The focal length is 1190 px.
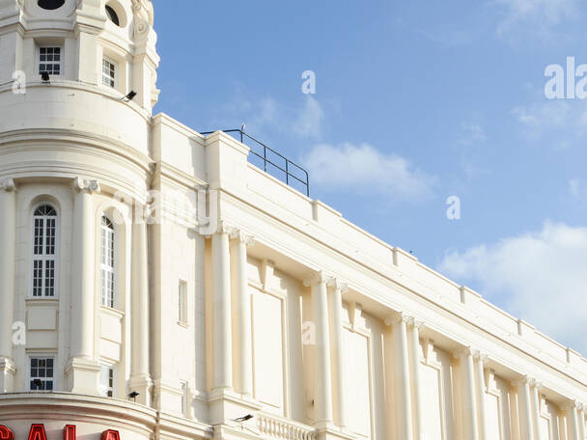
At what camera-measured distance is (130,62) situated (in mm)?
39406

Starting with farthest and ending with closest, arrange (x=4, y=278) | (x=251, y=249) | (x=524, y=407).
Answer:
1. (x=524, y=407)
2. (x=251, y=249)
3. (x=4, y=278)

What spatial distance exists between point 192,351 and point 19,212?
7074mm

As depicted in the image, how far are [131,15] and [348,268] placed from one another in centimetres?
1266

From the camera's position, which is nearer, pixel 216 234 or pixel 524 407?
pixel 216 234

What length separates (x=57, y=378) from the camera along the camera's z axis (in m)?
33.3

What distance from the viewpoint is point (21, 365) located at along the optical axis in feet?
108

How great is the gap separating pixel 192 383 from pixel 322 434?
5.77m

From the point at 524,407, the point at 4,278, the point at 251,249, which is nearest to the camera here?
the point at 4,278

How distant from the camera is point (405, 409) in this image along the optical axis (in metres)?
46.1

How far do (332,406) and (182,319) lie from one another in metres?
7.65

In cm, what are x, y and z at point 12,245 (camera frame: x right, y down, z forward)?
(-824, 74, 3427)

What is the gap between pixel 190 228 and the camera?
38903 millimetres

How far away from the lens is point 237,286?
1543 inches

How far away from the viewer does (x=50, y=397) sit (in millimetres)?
31514

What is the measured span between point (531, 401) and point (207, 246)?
23.1 m

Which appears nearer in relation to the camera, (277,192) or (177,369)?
(177,369)

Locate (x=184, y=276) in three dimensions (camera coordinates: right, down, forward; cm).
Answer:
(-348, 181, 3800)

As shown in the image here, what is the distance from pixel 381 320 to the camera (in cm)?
4812

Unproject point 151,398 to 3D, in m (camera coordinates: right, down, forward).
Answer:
(-4.21, 5.32, 34.96)

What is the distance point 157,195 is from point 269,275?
20.8 ft

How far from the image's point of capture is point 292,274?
43.7 metres

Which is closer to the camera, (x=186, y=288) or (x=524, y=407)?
(x=186, y=288)
